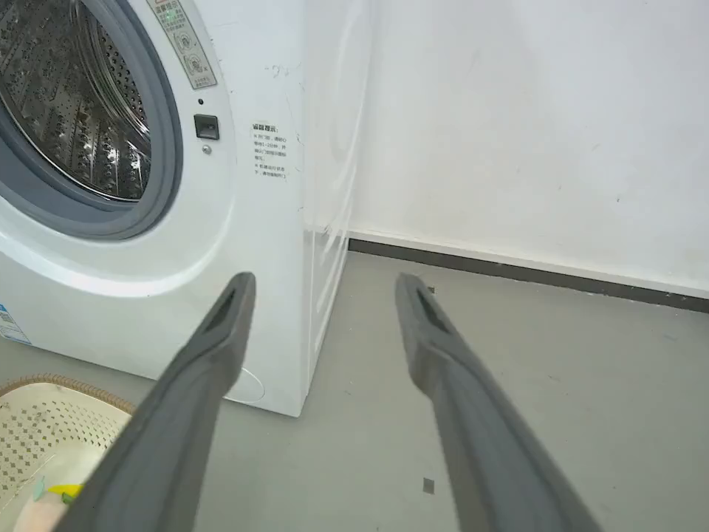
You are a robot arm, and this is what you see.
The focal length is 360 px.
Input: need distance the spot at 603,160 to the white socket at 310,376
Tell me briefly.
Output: This image doesn't seem to have a white socket in it.
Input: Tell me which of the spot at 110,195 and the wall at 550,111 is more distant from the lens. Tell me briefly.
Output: the wall at 550,111
